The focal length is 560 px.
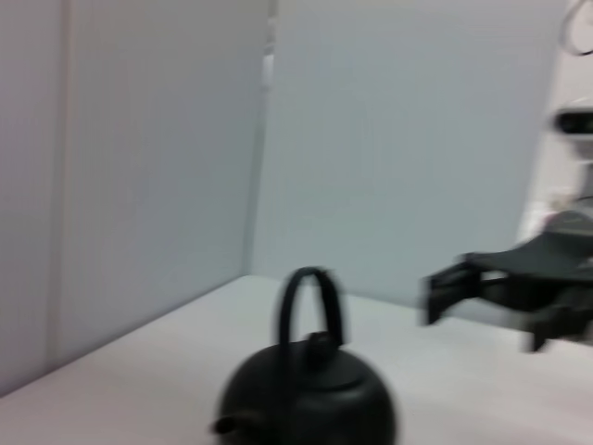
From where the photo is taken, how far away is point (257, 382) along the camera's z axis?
0.386m

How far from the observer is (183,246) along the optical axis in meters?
0.731

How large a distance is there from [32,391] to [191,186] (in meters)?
0.307

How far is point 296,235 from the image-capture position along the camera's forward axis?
0.878 meters

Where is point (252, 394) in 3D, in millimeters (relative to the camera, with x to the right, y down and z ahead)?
(-25, 114, 379)

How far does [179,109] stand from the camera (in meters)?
0.663

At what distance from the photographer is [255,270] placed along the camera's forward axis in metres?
0.915

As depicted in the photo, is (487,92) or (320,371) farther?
(487,92)

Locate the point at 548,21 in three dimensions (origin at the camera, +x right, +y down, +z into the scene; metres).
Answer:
(0.318, -0.251, 0.703)

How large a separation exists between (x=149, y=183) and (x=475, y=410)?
1.361 ft

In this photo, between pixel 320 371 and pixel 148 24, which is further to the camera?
pixel 148 24

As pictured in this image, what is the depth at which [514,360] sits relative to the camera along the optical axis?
2.208 ft

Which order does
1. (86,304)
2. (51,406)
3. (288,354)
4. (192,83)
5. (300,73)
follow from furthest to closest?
(300,73) > (192,83) > (86,304) > (51,406) > (288,354)

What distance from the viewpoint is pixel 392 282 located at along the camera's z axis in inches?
32.93

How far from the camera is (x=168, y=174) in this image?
0.667m

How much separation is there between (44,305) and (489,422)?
0.426 metres

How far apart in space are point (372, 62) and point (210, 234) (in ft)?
1.078

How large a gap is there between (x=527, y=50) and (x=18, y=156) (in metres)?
0.600

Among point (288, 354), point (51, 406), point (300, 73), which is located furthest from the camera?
point (300, 73)

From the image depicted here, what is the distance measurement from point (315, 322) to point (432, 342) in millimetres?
148

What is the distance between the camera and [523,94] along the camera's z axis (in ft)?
2.391

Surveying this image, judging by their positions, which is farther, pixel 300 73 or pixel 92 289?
pixel 300 73

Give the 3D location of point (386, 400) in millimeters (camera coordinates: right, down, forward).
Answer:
(67, 122, 395)
